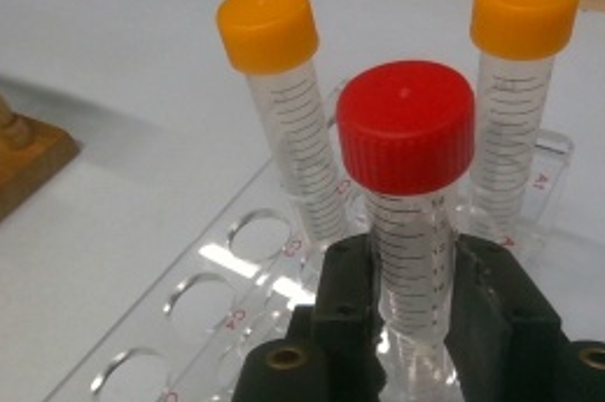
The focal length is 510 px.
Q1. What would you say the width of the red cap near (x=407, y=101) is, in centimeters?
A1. Around 1.6 centimeters, I'd say.

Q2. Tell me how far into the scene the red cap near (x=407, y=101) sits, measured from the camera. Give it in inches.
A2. The red cap near (x=407, y=101) sits about 2.4 inches away.

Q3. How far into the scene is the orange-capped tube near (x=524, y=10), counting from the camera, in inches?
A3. Looks like 3.8 inches.

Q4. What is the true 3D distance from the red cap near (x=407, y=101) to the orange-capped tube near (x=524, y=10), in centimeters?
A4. Close to 5.2 centimeters.

